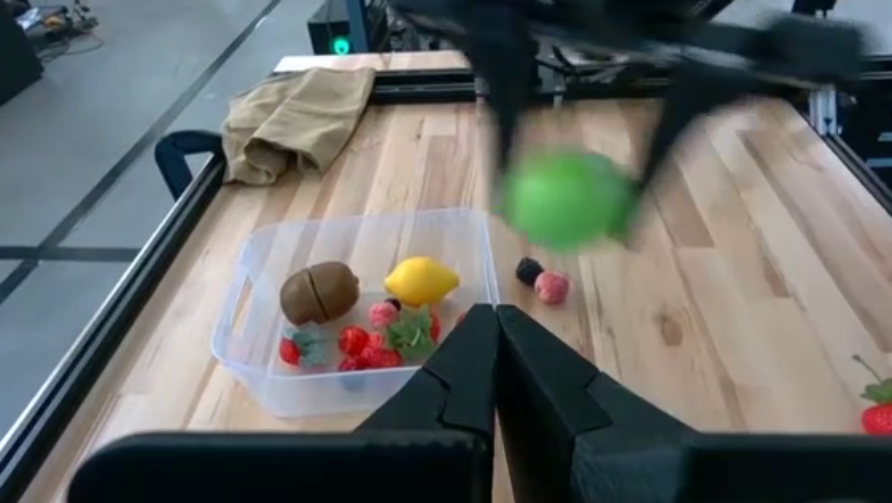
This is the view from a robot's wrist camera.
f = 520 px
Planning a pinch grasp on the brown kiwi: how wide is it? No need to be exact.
7 centimetres
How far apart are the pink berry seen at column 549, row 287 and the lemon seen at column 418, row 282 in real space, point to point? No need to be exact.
12 centimetres
